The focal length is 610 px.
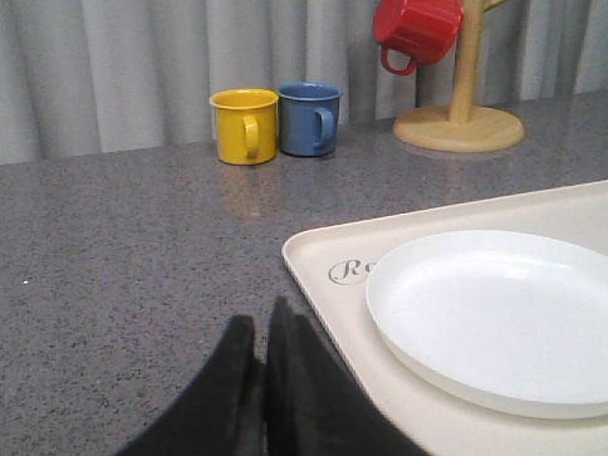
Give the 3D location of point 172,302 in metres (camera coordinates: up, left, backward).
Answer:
(-0.053, 0.094, -0.440)

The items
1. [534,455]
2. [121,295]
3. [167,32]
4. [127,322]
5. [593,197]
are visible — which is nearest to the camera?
[534,455]

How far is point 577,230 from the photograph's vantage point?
0.531 meters

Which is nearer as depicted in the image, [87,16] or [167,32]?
[87,16]

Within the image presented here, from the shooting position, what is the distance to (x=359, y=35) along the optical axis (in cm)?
78.3

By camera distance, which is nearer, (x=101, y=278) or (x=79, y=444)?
(x=79, y=444)

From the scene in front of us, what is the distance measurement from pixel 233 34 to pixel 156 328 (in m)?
0.423

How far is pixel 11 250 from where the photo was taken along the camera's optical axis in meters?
0.513

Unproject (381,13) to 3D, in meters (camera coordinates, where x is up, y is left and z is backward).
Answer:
(0.241, -0.086, -0.696)

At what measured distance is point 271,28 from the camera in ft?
2.432

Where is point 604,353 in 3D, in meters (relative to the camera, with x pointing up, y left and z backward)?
(-0.074, -0.178, -0.379)

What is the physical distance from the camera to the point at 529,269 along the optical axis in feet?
1.519

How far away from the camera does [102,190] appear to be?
62.8 cm

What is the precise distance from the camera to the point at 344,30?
2.492 feet

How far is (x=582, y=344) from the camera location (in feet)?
1.270

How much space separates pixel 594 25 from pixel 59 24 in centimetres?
69.1

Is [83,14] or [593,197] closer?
[593,197]

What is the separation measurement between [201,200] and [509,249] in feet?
0.944

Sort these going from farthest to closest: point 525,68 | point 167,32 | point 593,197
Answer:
point 525,68 → point 167,32 → point 593,197

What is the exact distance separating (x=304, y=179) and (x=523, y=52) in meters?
0.404

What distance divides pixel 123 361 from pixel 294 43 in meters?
0.500

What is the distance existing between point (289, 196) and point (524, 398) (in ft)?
1.086

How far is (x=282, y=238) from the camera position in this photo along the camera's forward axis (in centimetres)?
52.8
